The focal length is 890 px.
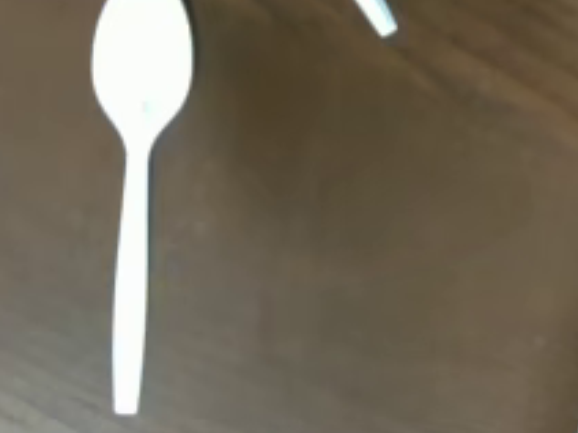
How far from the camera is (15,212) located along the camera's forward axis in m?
0.342

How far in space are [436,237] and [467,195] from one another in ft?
0.070

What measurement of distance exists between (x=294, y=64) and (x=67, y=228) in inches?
4.34

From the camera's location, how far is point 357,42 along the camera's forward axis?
36.4 centimetres

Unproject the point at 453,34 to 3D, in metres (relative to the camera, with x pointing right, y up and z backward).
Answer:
(0.069, 0.076, -0.369)

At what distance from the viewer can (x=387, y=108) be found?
36.3 centimetres

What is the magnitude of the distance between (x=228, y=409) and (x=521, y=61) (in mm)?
187

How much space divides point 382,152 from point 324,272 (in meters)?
0.054

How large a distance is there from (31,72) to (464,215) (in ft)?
0.591

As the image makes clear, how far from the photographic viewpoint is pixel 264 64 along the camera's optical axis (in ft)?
1.176

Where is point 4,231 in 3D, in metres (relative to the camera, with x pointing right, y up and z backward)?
(-0.107, -0.006, -0.340)

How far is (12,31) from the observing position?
0.348 m

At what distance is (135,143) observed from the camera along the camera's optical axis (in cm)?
34.7

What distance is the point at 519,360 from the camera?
1.176 ft

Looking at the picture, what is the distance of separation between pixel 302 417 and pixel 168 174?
0.355ft

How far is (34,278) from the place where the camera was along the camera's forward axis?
1.115ft

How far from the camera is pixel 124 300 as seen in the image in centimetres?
34.3

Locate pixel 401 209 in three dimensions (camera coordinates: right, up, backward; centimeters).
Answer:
(4.6, 0.3, -35.9)
